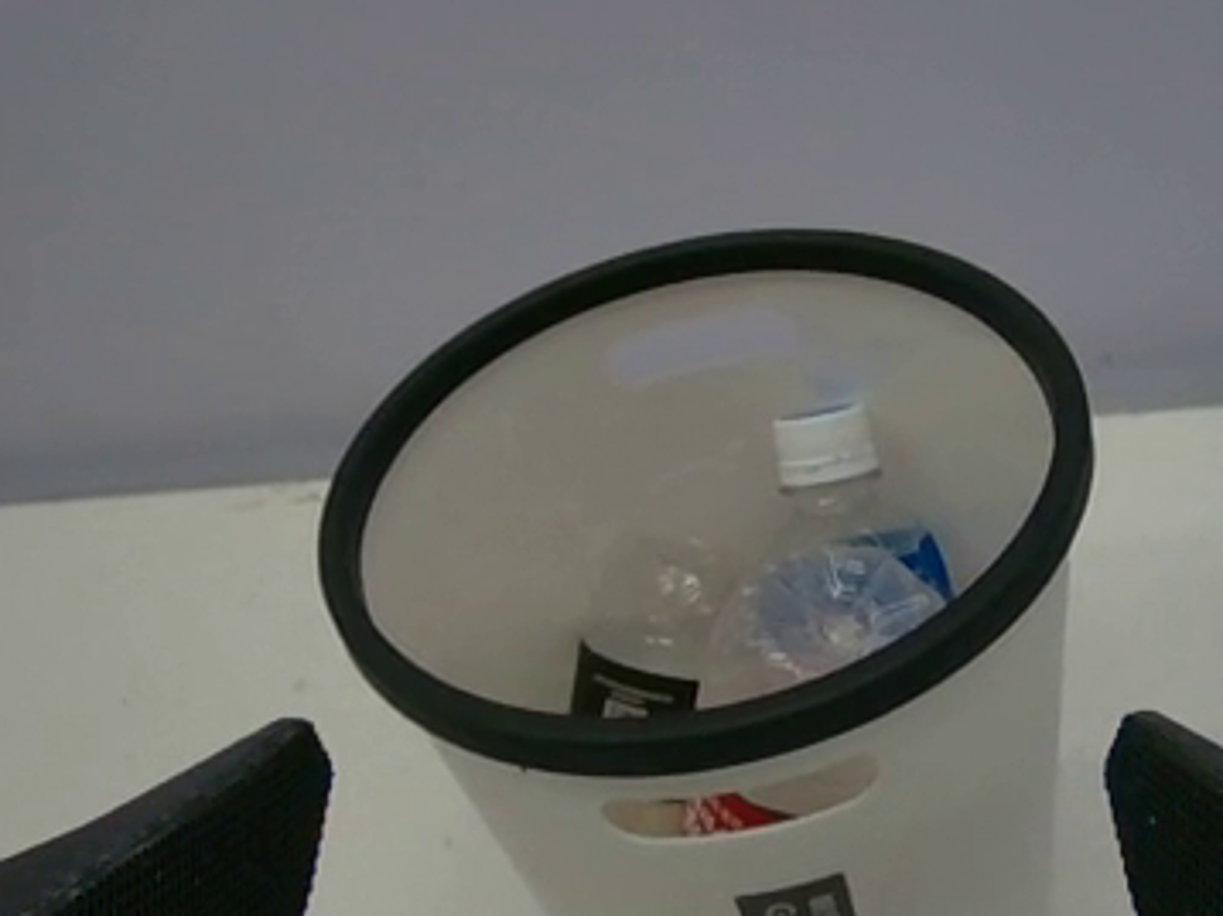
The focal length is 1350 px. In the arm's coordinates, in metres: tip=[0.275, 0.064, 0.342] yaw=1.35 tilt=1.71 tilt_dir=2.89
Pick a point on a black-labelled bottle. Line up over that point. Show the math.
Black-labelled bottle: pixel (623, 685)
Going straight down, the gripper lands: below the image
Offset right in the image: about -0.070 m
Offset up in the image: about 0.190 m
Image right, in the arm's axes = (cos(yaw), sin(yaw)) = (cos(1.35), sin(1.35)) = (0.219, 0.976)
Image up, in the arm's axes = (-sin(yaw), cos(yaw)) = (-0.976, 0.219)
Move = offset right * image right + offset up * image up = -0.070 * (0.219, 0.976) + 0.190 * (-0.976, 0.219) = (-0.201, -0.027) m
Goal = tip + move = (0.275, 0.064) + (-0.201, -0.027) = (0.074, 0.037) m
Distance to move = sqrt((-0.201)^2 + (-0.027)^2) = 0.203 m
Lined up before moving (within 0.02 m)? 0.203 >= 0.02, so no
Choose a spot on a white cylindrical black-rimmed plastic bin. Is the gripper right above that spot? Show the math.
White cylindrical black-rimmed plastic bin: pixel (924, 818)
Going straight down, the gripper lands: below the image
Offset right in the image: about 0.018 m
Offset up in the image: about 0.095 m
Image right, in the arm's axes = (cos(yaw), sin(yaw)) = (cos(1.35), sin(1.35)) = (0.219, 0.976)
Image up, in the arm's axes = (-sin(yaw), cos(yaw)) = (-0.976, 0.219)
Move = offset right * image right + offset up * image up = 0.018 * (0.219, 0.976) + 0.095 * (-0.976, 0.219) = (-0.089, 0.038) m
Goal = tip + move = (0.275, 0.064) + (-0.089, 0.038) = (0.186, 0.102) m
Distance to move = sqrt((-0.089)^2 + 0.038^2) = 0.097 m
Lined up (within 0.02 m)? 0.097 >= 0.02, so no
